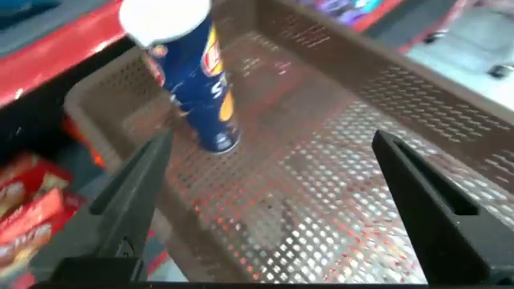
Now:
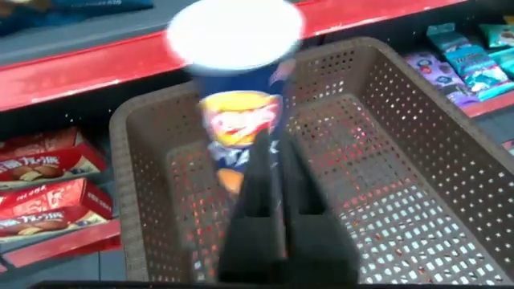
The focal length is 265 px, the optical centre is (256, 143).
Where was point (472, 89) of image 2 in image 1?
[357, 5]
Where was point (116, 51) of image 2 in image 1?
[46, 45]
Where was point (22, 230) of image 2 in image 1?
[17, 255]
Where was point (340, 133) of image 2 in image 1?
[254, 61]
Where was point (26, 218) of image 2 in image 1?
[17, 240]
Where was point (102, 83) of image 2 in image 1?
[45, 77]
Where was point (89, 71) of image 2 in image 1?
[30, 69]
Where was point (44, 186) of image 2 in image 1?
[22, 207]
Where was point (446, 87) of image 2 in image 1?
[339, 10]
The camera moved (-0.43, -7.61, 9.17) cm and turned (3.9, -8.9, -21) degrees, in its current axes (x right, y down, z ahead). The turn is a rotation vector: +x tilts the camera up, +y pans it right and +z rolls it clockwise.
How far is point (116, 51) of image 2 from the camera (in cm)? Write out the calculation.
Same point in image 1: (46, 45)
Lens distortion: small
Without the rotation = (46, 45) rotated by (-3.9, 8.9, 21) degrees = (149, 19)
Disparity in x = 149 - 116 = 33 px
Pixels from centre = 149 - 256 = -107 px
Depth = (focal length × move right - pixels from centre × move ahead) / disparity = (265 × (-0.43) - (-107) × 9.17) / 33 = (-113.95 - (-981.19)) / 33 = 867.24 / 33 = 26.3 cm
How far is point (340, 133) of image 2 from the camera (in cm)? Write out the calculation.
Same point in image 1: (254, 61)
Lens distortion: small
Without the rotation = (254, 61) rotated by (-3.9, 8.9, 21) degrees = (321, 91)
Disparity in y = 91 - 133 = -42 px
Pixels from centre = 91 - 143 = -52 px
Depth = (focal length × move down - pixels from centre × move ahead) / disparity = (265 × (-7.61) - (-52) × 9.17) / (-42) = (-2016.65 - (-476.84)) / (-42) = -1539.81 / (-42) = 36.7 cm
